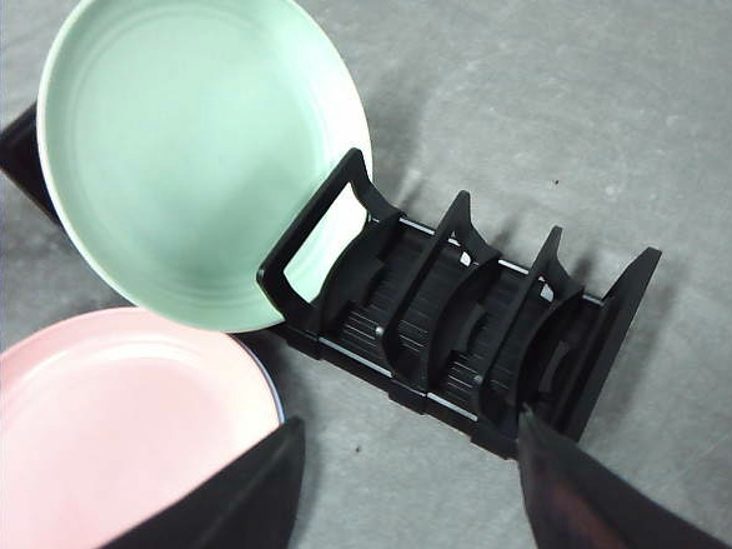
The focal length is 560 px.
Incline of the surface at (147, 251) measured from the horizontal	63 deg
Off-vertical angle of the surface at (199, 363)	65 deg
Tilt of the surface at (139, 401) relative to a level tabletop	1 deg
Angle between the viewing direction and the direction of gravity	31 deg
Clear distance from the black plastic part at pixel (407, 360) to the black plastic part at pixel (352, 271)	0.038 meters
